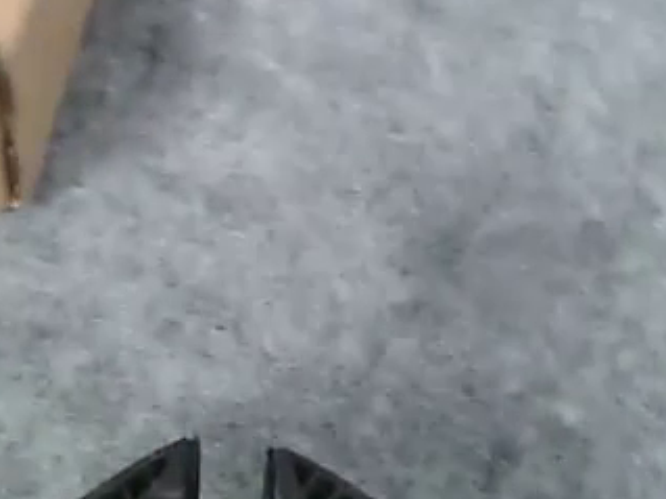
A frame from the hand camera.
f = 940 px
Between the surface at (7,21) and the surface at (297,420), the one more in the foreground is the surface at (7,21).
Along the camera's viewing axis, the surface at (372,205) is 18.6 centimeters out.
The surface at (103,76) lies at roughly 18.4 centimeters from the camera.
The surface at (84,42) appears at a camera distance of 18.6 centimeters.
